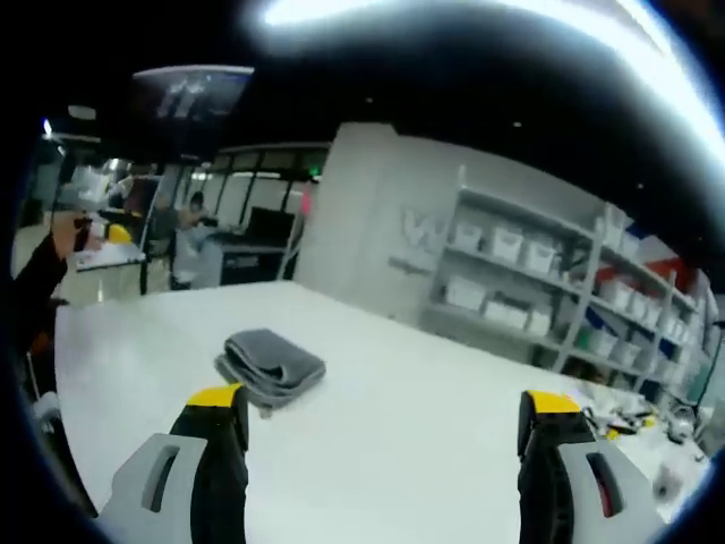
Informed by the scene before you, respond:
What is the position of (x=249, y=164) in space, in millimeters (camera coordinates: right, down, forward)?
(-2576, -2376, 3849)

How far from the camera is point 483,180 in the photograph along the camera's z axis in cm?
250.5

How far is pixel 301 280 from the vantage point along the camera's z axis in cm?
296.4

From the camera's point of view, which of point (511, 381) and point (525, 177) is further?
point (525, 177)

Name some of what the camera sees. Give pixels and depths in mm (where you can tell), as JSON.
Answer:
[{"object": "white table", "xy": [431, 421], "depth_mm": 452}, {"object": "grey towel", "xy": [271, 365], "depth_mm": 402}, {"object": "table stand metal shelves", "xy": [534, 283]}]

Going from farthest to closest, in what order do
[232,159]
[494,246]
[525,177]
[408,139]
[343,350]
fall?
[232,159]
[408,139]
[525,177]
[494,246]
[343,350]

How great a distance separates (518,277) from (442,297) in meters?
0.968

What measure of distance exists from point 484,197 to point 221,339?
226.7 cm

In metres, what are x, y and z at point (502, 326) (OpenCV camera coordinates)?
(1.176, 0.410, 2.054)

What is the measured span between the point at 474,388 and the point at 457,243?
5.780 feet

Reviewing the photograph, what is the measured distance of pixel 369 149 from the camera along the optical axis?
8.870 ft

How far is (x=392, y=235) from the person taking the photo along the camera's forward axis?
284.8cm

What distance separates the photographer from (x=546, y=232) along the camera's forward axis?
2.280m

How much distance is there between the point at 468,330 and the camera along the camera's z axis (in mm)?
2629

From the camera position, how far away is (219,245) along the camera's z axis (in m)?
1.919

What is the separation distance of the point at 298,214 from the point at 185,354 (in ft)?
8.698

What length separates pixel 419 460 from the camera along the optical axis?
1.076 ft

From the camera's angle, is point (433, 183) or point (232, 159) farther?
point (232, 159)
